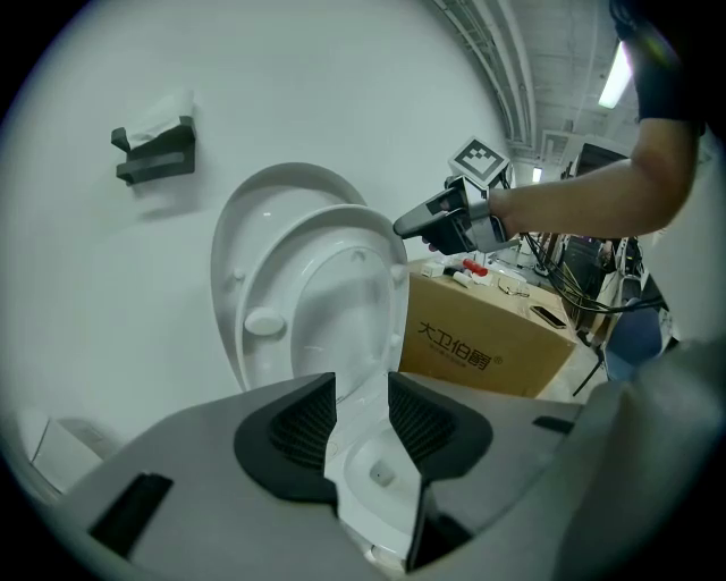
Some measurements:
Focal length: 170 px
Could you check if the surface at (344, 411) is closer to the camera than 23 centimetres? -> No.
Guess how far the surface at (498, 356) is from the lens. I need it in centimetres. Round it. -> Roughly 54 centimetres.
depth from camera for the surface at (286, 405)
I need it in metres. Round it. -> Roughly 0.07 metres.
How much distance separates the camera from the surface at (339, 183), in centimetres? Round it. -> Roughly 31 centimetres.
